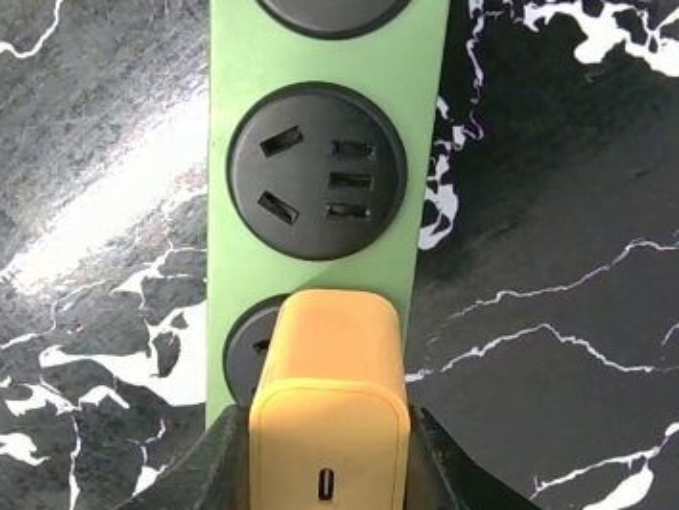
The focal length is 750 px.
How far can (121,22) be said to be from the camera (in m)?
0.18

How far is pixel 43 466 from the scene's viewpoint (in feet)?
0.72

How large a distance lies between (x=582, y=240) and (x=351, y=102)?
0.07m

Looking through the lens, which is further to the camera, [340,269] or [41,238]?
[41,238]

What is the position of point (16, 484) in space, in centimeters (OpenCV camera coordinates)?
(-9.9, 7.0, 22.3)

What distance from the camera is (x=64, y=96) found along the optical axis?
184 millimetres

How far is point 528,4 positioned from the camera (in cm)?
17.1

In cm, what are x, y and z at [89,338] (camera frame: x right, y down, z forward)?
(-6.9, 2.3, 20.5)

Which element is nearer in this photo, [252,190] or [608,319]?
[252,190]

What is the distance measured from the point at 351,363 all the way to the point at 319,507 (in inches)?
0.99

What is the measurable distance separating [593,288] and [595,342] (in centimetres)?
1.5

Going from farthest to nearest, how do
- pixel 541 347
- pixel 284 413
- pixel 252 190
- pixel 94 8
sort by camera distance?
pixel 541 347, pixel 94 8, pixel 252 190, pixel 284 413

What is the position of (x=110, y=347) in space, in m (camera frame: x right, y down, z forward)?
(-0.063, 0.026, 0.206)

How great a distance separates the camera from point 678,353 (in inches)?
7.70

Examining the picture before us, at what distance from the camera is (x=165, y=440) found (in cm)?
21.4

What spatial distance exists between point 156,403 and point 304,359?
9.6 centimetres

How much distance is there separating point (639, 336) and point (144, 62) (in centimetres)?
14.1

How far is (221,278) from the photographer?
16.5 cm

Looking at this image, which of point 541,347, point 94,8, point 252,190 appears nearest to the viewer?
point 252,190

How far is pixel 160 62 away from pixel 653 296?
13.4cm

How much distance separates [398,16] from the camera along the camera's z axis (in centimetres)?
14.5

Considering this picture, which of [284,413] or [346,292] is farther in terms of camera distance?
[346,292]

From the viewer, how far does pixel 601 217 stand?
0.18m
